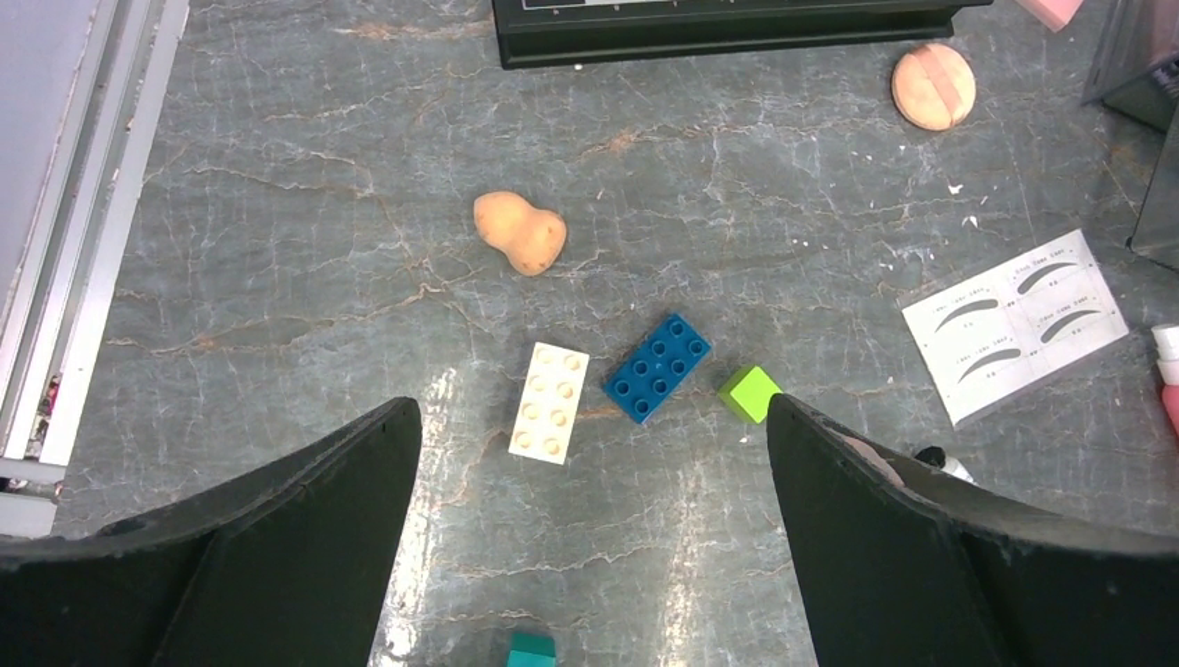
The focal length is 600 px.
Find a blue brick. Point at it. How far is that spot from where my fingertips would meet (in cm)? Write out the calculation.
Where the fingertips would meet: at (590, 410), depth ≈ 14.9 cm
Blue brick: at (673, 348), depth ≈ 35.9 cm
Ahead = object depth - fingertip depth = 35.9 - 14.9 = 21.0 cm
Right of the fingertips ≈ 4.6 cm
Down from the fingertips ≈ -1.1 cm
Straight-line distance = sqrt(ahead^2 + right^2 + down^2) = sqrt(21.0^2 + 4.6^2 + (-1.1)^2) = 21.5 cm
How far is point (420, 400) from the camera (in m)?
0.345
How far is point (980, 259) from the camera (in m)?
0.403
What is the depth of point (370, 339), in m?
0.345
